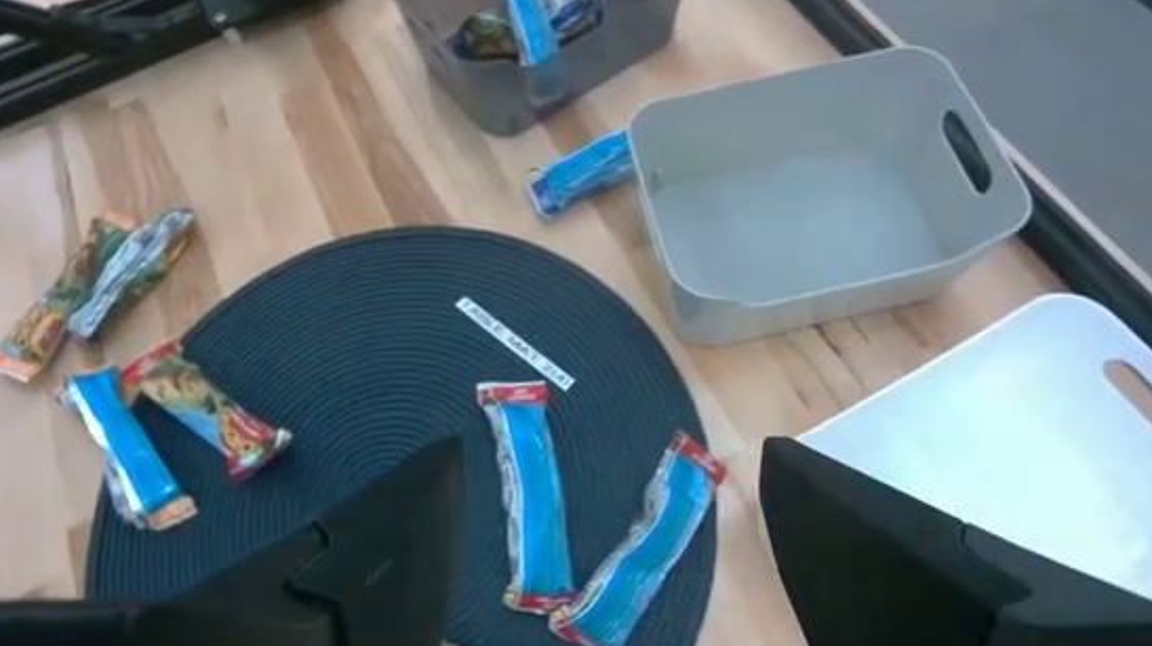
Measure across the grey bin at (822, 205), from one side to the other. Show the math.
Physical size: about 15.1 cm
Edge pixels: (806, 69), (861, 311)
Size in pixels = sqrt((861 - 806)^2 + (311 - 69)^2) = 248 px
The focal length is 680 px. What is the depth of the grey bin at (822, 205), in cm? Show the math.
Distance from the camera = focal length * physical size / size in pixels = 680 * 15.1 / 248 = 41.4 cm
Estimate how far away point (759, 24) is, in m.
0.533
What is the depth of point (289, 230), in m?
0.498
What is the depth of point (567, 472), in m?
0.401
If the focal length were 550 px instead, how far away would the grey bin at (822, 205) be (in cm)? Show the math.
Distance from the camera = focal length * physical size / size in pixels = 550 * 15.1 / 248 = 33.5 cm
